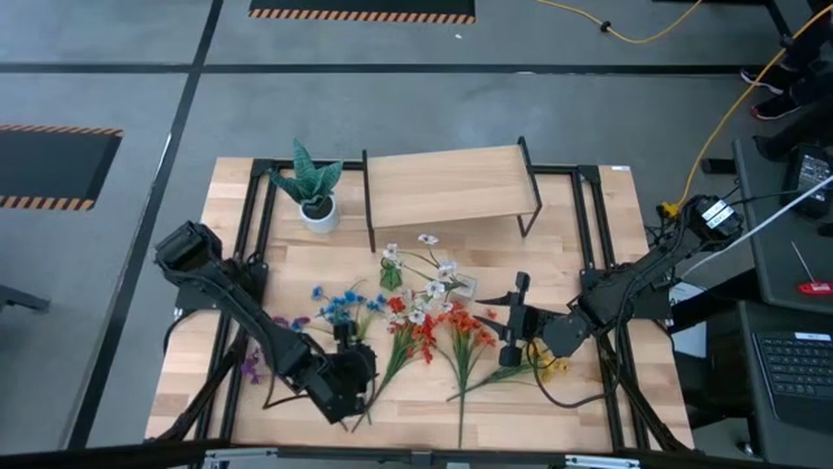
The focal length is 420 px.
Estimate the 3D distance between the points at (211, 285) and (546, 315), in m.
0.583
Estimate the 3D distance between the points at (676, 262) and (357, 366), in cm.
58.4
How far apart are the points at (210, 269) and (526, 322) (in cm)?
53.9
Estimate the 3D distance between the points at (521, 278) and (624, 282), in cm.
18.0
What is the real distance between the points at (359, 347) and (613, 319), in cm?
46.6
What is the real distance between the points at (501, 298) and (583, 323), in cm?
17.9
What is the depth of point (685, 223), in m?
0.692
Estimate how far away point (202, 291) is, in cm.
63.7
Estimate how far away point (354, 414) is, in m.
0.782
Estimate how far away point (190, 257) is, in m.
0.677
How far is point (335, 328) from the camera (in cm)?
85.8
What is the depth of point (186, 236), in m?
0.669
